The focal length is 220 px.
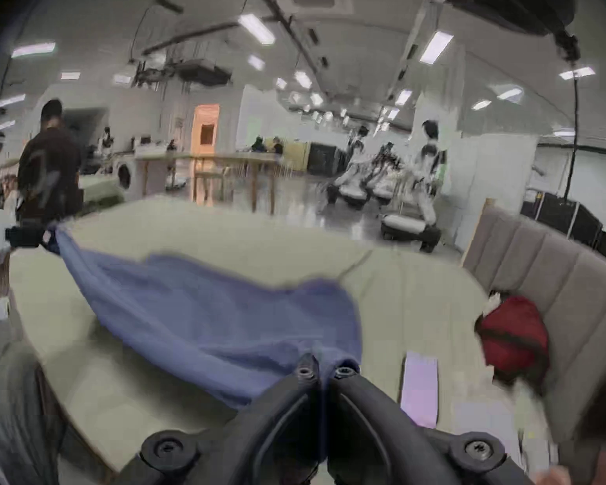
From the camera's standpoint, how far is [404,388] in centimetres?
30.8

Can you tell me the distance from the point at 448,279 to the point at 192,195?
3787 millimetres

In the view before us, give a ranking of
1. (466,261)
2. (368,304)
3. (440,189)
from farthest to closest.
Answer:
(440,189)
(466,261)
(368,304)

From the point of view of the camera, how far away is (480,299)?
1.985 ft

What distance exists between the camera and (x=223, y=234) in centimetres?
86.2

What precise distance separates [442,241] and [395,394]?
10.437ft

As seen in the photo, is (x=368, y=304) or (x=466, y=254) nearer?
(x=368, y=304)

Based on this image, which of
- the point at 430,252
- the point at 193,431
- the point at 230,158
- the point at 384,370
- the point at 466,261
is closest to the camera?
the point at 193,431

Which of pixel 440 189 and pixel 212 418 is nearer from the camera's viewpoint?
pixel 212 418

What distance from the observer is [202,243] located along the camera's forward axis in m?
0.76

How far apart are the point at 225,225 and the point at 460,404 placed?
1.02 meters

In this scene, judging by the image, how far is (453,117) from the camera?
2.59 metres

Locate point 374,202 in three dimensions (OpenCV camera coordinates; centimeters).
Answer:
(154.2, -89.2, 465.9)

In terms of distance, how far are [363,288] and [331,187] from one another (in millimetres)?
3370

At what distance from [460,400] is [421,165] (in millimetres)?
2304

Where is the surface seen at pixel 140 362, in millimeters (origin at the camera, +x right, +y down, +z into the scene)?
(-289, 196, 283)

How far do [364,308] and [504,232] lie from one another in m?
0.65

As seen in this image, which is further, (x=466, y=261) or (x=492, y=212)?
(x=466, y=261)

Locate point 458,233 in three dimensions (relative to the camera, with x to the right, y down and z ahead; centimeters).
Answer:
(221.2, -17.7, 266.8)

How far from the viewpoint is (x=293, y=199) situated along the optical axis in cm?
400.7

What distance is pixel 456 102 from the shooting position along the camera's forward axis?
403.3 centimetres

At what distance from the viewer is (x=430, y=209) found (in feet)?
7.29

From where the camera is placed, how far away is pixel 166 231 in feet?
2.73
